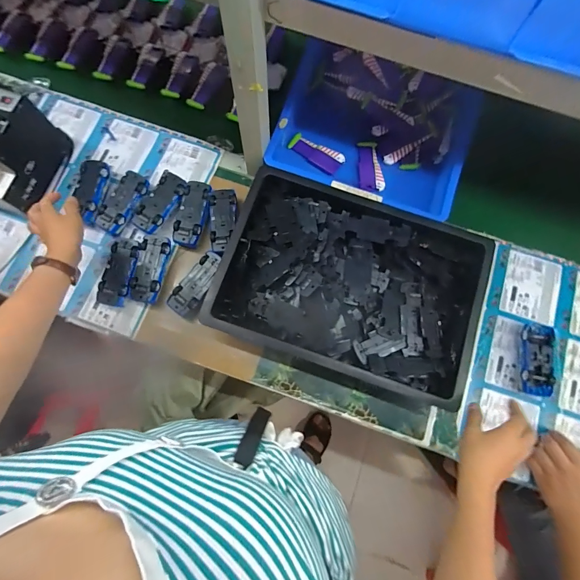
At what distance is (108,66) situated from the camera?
0.74 m

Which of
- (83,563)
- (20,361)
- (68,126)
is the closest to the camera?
(83,563)

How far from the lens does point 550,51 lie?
0.36 metres

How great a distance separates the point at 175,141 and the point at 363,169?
0.41 meters

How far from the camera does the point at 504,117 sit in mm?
693

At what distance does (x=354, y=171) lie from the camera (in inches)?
28.84

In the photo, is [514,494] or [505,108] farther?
[514,494]

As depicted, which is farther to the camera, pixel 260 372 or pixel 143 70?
pixel 143 70

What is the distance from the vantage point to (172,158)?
0.73m

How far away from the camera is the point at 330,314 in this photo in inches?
23.08

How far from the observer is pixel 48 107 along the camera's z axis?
0.75 m

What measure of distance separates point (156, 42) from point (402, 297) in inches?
30.94

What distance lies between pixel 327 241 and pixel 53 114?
67.2 cm

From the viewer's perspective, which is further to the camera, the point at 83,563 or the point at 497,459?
the point at 497,459

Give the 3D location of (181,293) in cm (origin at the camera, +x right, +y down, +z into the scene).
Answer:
(-20.1, 0.6, 62.6)

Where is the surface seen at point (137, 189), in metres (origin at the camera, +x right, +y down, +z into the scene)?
(-0.300, -0.197, 0.665)

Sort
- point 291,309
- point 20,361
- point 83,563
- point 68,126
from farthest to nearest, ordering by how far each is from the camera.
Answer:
point 68,126, point 291,309, point 20,361, point 83,563

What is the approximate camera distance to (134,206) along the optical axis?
66.3 centimetres

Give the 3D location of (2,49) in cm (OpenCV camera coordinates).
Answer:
(-63.8, -53.5, 75.4)

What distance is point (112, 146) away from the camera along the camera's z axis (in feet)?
2.40

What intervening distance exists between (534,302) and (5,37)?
129.9 centimetres

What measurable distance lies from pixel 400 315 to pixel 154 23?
0.85m

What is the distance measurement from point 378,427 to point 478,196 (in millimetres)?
565
